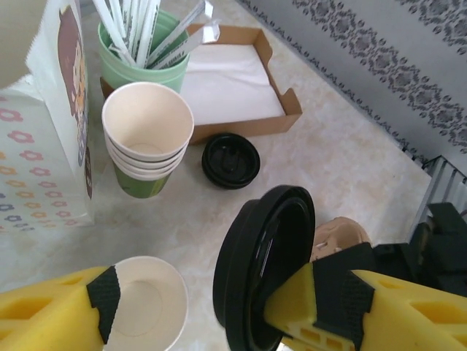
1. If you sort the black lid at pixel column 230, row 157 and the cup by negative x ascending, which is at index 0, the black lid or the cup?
The black lid
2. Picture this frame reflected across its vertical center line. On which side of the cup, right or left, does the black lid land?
Left
